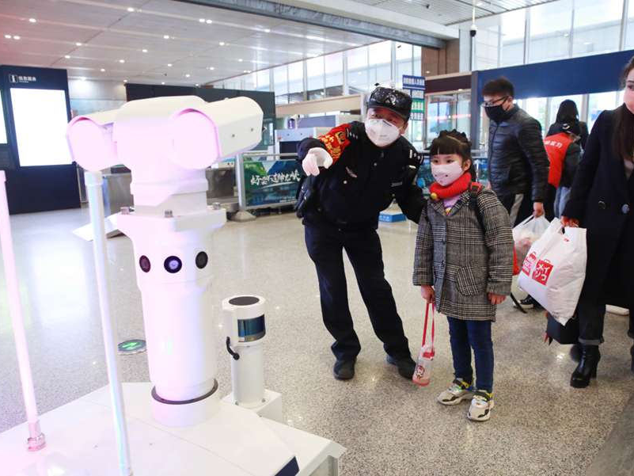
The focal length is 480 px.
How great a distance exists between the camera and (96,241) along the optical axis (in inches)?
28.1

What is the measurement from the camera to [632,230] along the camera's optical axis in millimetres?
1994

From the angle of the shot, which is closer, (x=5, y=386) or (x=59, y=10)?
(x=5, y=386)

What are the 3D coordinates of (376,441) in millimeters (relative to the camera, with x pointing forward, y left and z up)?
(1809, -223, -763)

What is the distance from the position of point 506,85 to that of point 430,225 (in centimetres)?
141

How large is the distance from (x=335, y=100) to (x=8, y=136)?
299 inches

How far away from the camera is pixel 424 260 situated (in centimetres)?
204

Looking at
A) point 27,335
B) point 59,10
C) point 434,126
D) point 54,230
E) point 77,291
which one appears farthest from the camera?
point 434,126

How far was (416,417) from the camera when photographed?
6.45 feet

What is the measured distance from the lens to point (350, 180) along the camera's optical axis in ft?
6.74

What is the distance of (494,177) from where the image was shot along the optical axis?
315cm

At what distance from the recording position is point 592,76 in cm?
653

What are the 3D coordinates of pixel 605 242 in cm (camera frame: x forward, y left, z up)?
(206, -124, -2)

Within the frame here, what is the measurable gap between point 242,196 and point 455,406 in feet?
19.9

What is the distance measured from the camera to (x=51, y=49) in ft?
41.3

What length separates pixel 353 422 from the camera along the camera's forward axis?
6.38 feet

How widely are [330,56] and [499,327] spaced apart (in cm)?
1330

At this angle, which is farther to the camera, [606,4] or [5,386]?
[606,4]

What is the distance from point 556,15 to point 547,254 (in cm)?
1048

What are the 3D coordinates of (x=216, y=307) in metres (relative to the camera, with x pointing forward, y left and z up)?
(3.48, 0.72, -0.50)

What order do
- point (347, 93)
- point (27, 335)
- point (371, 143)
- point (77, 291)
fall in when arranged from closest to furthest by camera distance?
point (371, 143), point (27, 335), point (77, 291), point (347, 93)

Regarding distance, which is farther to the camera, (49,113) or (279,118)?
(279,118)

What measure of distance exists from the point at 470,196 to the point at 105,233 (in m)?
1.46
